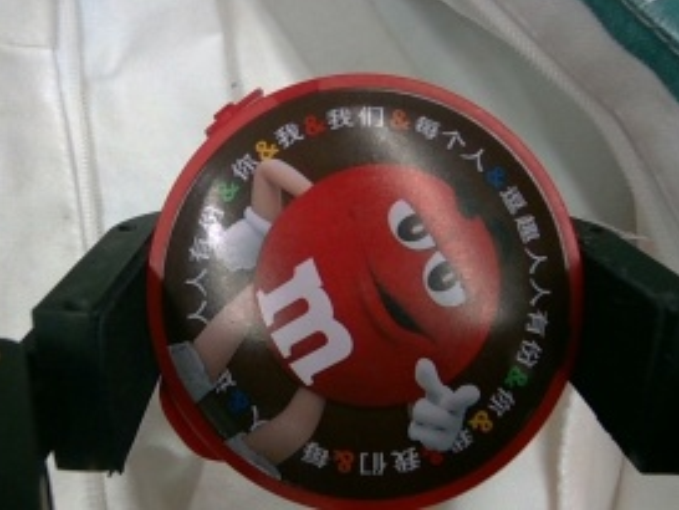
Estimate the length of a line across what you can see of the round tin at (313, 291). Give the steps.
Physical size ≈ 6.2 cm
Endpoints: (150, 291), (580, 291)
Apparent size = 580 - 150 = 430 px
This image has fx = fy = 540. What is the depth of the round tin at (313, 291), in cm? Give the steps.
Depth = focal length × physical size / apparent size = 540 × 6.2 / 430 = 7.8 cm
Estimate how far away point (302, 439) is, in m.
0.077
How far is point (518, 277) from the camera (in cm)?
7.7
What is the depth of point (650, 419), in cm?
6.9
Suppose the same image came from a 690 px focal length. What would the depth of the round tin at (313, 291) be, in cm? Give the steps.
Depth = focal length × physical size / apparent size = 690 × 6.2 / 430 = 9.9 cm
